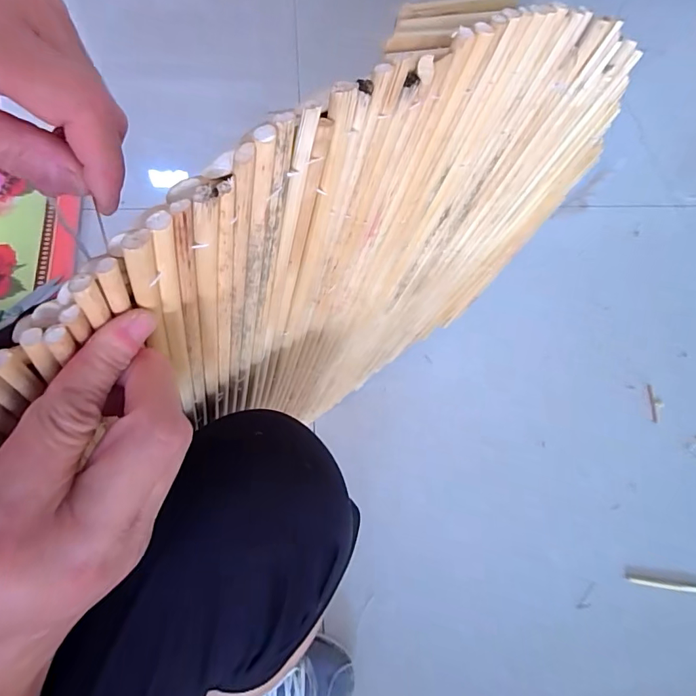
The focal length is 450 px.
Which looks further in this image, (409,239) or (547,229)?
(547,229)

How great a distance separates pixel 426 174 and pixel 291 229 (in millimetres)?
81

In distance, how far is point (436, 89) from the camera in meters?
0.166

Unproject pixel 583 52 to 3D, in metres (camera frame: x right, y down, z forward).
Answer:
(0.116, -0.148, 0.218)

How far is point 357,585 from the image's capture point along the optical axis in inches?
25.20

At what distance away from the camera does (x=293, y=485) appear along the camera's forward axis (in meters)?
0.262

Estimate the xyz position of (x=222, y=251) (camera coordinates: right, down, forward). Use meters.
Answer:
(-0.047, -0.037, 0.163)

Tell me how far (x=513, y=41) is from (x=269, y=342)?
190 millimetres

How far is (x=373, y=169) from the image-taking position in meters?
0.186

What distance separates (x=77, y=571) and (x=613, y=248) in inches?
39.41

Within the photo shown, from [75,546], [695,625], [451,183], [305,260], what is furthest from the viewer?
[695,625]

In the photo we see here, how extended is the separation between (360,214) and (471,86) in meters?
0.070

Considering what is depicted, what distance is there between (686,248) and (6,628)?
113.3 centimetres

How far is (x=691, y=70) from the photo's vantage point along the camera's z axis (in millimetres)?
2034

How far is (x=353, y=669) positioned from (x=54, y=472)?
1.890ft

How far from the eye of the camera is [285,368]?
34.0 cm

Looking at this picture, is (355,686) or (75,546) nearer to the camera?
(75,546)

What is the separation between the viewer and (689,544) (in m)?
0.715

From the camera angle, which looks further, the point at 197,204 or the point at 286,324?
the point at 286,324

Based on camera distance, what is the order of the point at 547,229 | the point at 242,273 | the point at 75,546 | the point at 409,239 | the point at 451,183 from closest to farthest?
the point at 75,546
the point at 242,273
the point at 451,183
the point at 409,239
the point at 547,229

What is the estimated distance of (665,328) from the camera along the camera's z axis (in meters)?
0.848

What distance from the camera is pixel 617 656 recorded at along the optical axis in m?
0.642

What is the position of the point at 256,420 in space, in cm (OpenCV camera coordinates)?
(-5.6, 4.2, 27.5)
